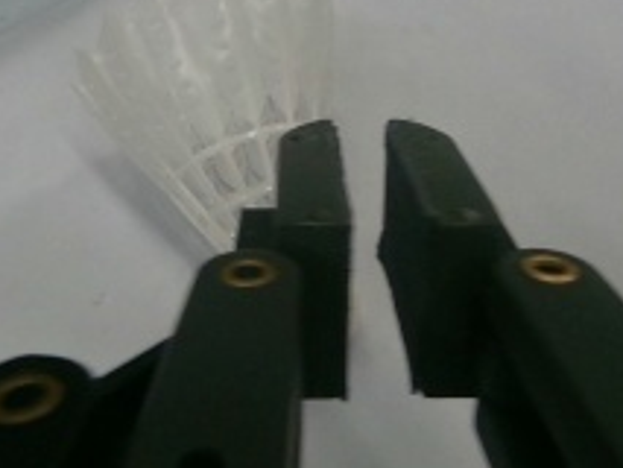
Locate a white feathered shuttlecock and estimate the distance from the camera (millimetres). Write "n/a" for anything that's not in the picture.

[203, 83], 169 millimeters

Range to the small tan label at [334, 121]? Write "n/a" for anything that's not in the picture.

n/a

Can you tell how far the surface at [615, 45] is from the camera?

181 millimeters

